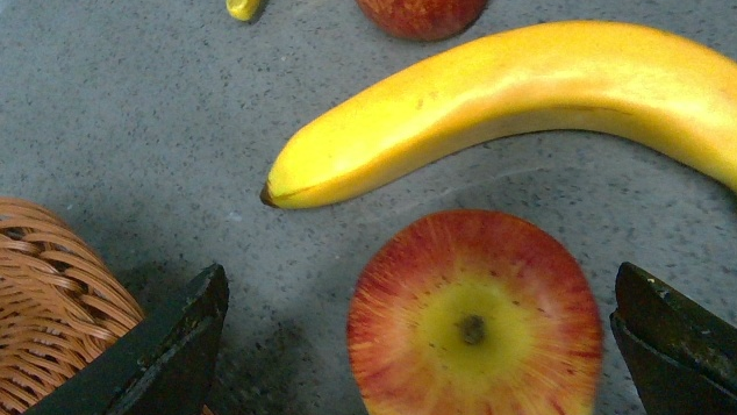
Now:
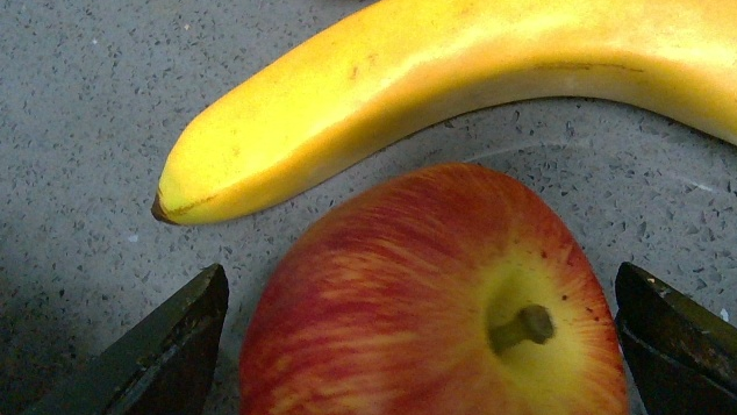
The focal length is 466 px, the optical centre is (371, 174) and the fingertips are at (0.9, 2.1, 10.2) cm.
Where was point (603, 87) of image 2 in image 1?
[605, 124]
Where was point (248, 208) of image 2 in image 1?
[331, 199]
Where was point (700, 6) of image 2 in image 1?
[674, 70]
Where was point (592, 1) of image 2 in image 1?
[595, 62]
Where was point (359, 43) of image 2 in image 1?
[425, 83]
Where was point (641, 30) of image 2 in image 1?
[630, 85]
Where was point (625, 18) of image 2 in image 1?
[619, 76]
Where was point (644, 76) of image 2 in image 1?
[633, 118]
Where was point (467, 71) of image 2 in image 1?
[503, 107]
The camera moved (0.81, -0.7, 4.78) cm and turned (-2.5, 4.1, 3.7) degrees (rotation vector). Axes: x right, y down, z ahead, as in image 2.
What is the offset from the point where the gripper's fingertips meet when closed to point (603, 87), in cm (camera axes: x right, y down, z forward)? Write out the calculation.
In image 1: (605, 124)
Lens distortion: small
Without the rotation = (605, 124) rotated by (2.5, -4.1, -3.7) degrees = (562, 92)
Parallax in x = 562 - 603 = -41 px
Pixels from centre = 562 - 371 = 191 px
Depth = (focal length * move right - pixels from centre * move ahead) / parallax = (466 * 0.81 - 191 * 4.78) / (-41) = (377.46 - 912.98) / (-41) = -535.52 / (-41) = 13.1 cm
Right of the camera = (x - centre x) * depth / focal length = (603 - 371) * 13.1 / 466 = 6.5 cm
Down from the camera = (y - centre y) * depth / focal length = (87 - 174) * 13.1 / 466 = -2.4 cm
From the fingertips = (right, down, depth) - fingertips = (6.5, -2.4, 13.1) - (0.9, 2.1, 10.2) = (5.6, -4.5, 2.9) cm
Between the fingers? no
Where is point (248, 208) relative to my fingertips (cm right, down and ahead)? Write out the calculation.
In image 1: (331, 199)
Lens distortion: small
Without the rotation = (331, 199) rotated by (2.5, -4.1, -3.7) degrees = (298, 182)
Parallax in x = 298 - 248 = 50 px
Pixels from centre = 298 - 371 = -73 px
Depth = (focal length * move right - pixels from centre * move ahead) / parallax = (466 * 0.81 - (-73) * 4.78) / 50 = (377.46 - (-348.94)) / 50 = 726.4 / 50 = 14.5 cm
Right of the camera = (x - centre x) * depth / focal length = (248 - 371) * 14.5 / 466 = -3.8 cm
Down from the camera = (y - centre y) * depth / focal length = (208 - 174) * 14.5 / 466 = 1.1 cm
From the fingertips = (right, down, depth) - fingertips = (-3.8, 1.1, 14.5) - (0.9, 2.1, 10.2) = (-4.7, -1.0, 4.3) cm
Between the fingers? no
